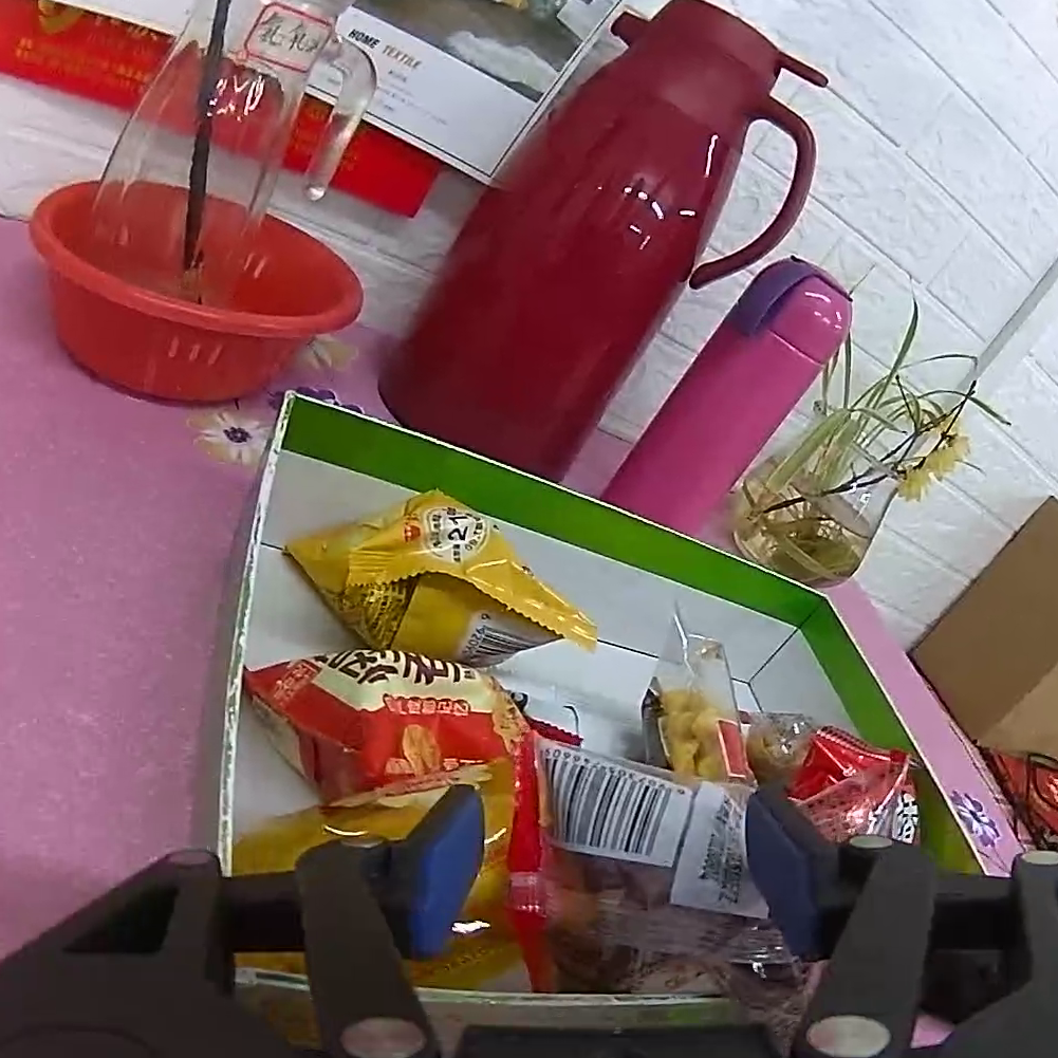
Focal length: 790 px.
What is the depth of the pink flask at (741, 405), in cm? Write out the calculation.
Actual span ≈ 6.1 cm
Edges: (689, 367), (776, 431)
Span in the image = sqrt((776 - 689)^2 + (431 - 367)^2) = 108 px
Distance from the camera = focal length * actual span / span in the image = 790 * 6.1 / 108 = 44.6 cm
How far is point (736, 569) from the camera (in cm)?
36.0
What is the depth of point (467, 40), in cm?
35.6
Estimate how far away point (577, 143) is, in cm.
35.8
